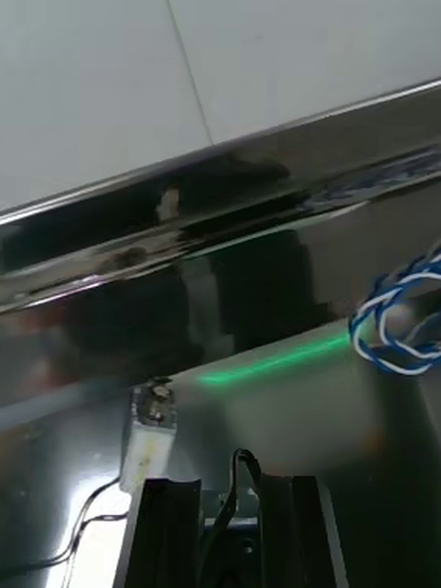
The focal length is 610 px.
### Pick the nearer of the white plug located at (x=151, y=427) and the point at (x=45, y=221).
the point at (x=45, y=221)

### When you look at this photo, can you tell me which of the two, the point at (x=260, y=377) or the point at (x=52, y=198), is positioned farther away from the camera that took it?
the point at (x=260, y=377)

### At what distance from the camera does the point at (x=359, y=291) appear?
16.2 centimetres

